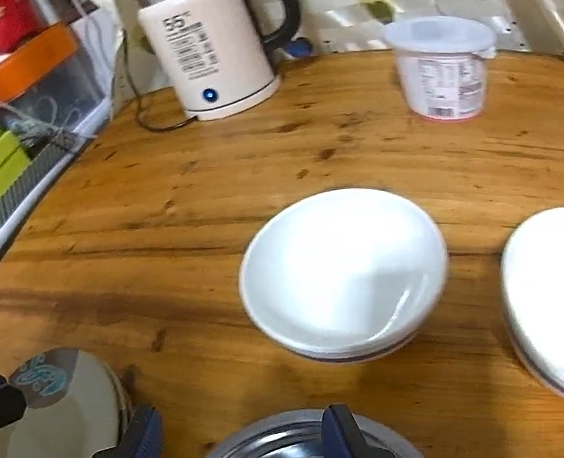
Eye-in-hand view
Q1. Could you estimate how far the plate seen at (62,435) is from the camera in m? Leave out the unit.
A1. 0.22

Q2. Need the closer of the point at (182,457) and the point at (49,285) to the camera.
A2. point at (182,457)

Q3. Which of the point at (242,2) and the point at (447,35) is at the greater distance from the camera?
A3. point at (242,2)

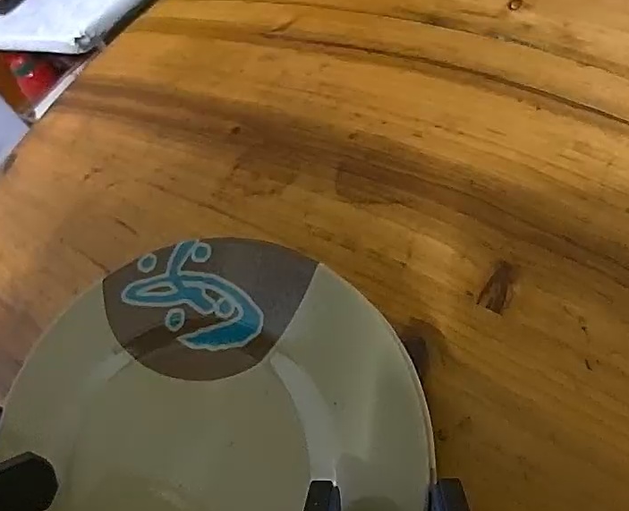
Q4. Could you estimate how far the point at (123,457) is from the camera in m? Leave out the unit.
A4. 0.15

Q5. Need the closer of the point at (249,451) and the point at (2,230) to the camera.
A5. point at (249,451)

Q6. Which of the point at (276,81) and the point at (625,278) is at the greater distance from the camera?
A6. point at (276,81)

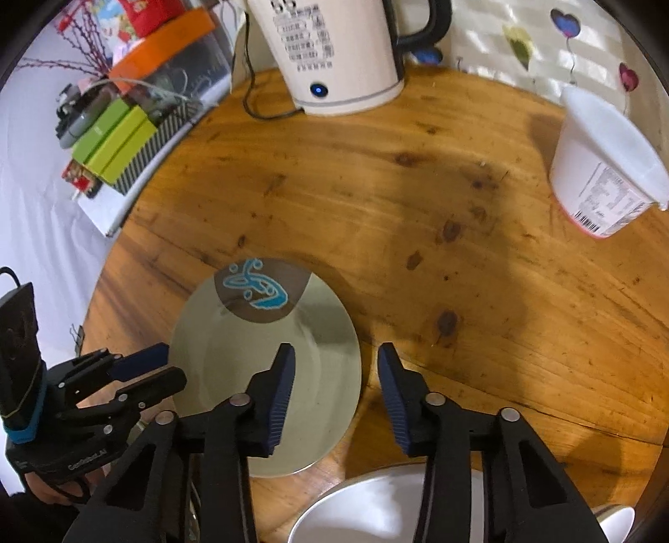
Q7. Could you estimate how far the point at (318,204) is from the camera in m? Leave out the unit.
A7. 0.20

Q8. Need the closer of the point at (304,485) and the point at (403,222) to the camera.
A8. point at (304,485)

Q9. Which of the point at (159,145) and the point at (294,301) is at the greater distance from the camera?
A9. point at (159,145)

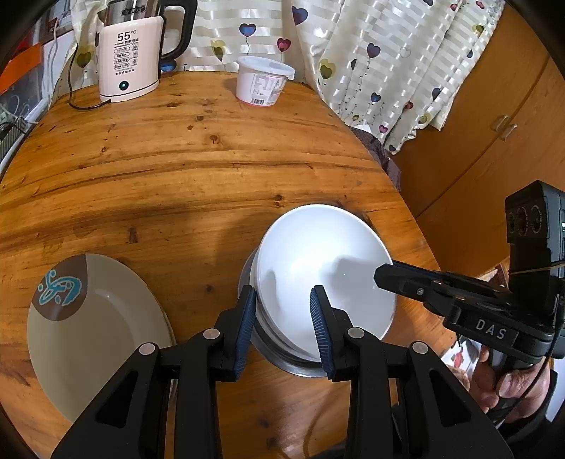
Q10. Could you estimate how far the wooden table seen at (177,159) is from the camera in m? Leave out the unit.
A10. 0.25

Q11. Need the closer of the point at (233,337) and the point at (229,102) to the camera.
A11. point at (233,337)

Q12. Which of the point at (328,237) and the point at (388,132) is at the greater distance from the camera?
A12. point at (388,132)

